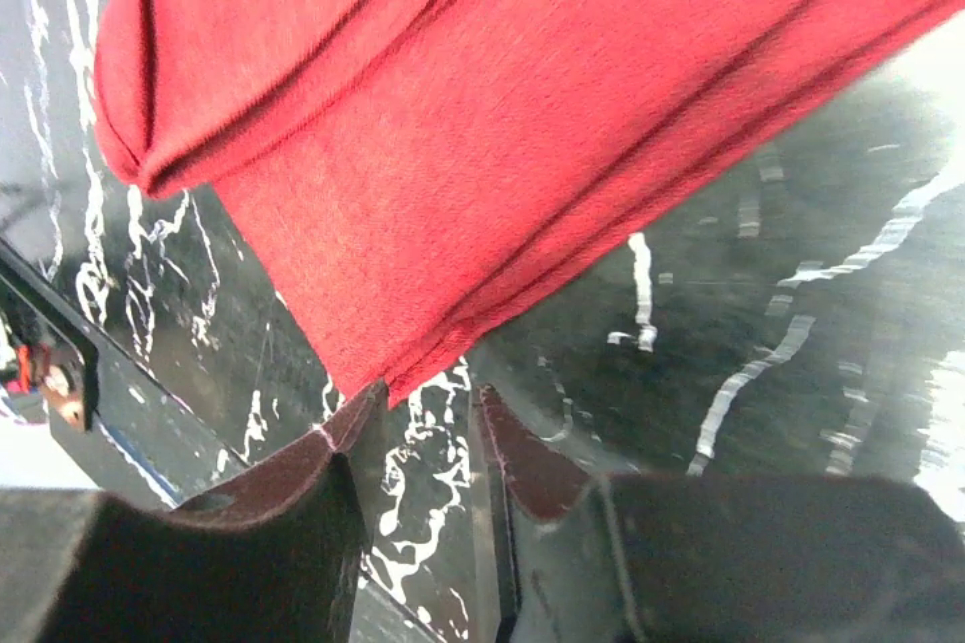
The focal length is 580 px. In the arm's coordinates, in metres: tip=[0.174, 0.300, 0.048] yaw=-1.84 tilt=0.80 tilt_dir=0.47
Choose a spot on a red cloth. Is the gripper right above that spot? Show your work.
Red cloth: pixel (438, 144)
Where the gripper would land: (498, 351)
Gap right in the picture ≈ -0.016 m
Gap up in the picture ≈ 0.061 m
Picture right, in the arm's axes = (cos(yaw), sin(yaw)) = (cos(-1.84), sin(-1.84)) = (-0.266, -0.964)
Picture up, in the arm's axes = (-sin(yaw), cos(yaw)) = (0.964, -0.266)
Move = gap right · picture right + gap up · picture up = -0.016 · (-0.266, -0.964) + 0.061 · (0.964, -0.266) = (0.063, -0.001) m
Goal = tip + move = (0.174, 0.300) + (0.063, -0.001) = (0.237, 0.299) m
Distance to move = √(0.063² + (-0.001)²) = 0.063 m
Lined up (within 0.02 m)? 0.063 ≥ 0.02, so no
